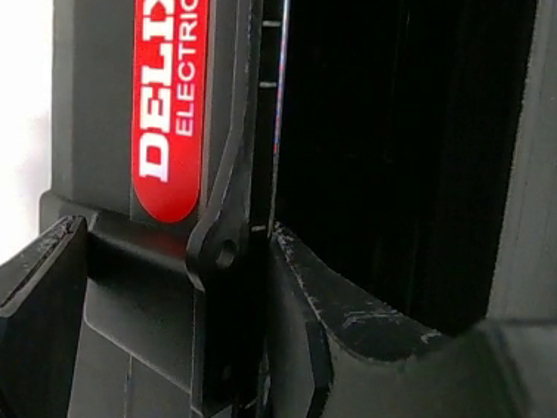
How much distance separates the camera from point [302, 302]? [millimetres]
~95 millimetres
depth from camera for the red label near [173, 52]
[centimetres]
~13.2 centimetres
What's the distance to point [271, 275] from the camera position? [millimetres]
~127 millimetres
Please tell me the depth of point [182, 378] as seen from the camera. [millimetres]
~131 millimetres
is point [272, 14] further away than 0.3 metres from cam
Nope
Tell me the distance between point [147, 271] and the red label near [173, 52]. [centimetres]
~5.1 centimetres
